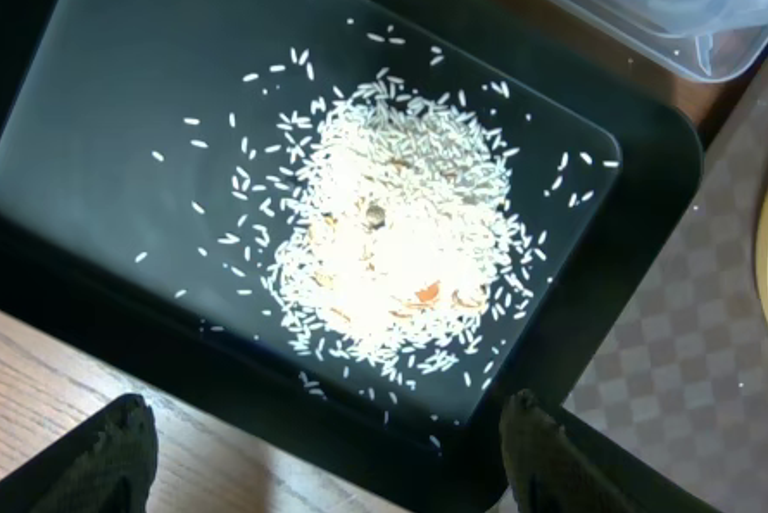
Input: how far forward along the gripper's axis is the black tray located at (x=33, y=197) relative to the finger tips
Output: The black tray located at (x=33, y=197): 0.159 m.
Input: For alignment with the black tray located at (x=33, y=197), what lateral step should the arm take?
Output: Roughly 0.130 m left for the black tray located at (x=33, y=197).
